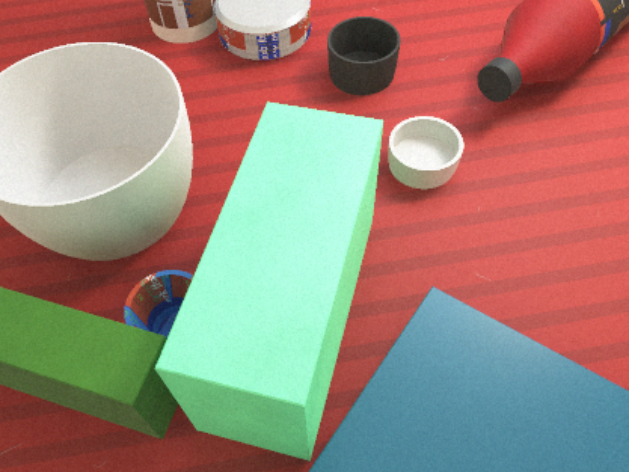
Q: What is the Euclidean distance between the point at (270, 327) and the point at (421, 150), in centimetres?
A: 24.2 centimeters.
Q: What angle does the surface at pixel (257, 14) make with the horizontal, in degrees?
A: 0 degrees.
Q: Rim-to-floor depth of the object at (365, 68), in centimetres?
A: 3.2 centimeters.
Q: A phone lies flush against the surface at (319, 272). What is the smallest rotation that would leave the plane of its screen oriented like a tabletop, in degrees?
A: 0 degrees.
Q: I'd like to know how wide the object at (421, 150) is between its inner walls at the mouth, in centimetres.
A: 4.9 centimeters.
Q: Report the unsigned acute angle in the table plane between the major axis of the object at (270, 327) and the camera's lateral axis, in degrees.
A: 76 degrees.
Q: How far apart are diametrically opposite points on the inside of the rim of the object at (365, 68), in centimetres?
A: 5.5 centimeters.
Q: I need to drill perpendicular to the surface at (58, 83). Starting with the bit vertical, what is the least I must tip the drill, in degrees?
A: 86 degrees.
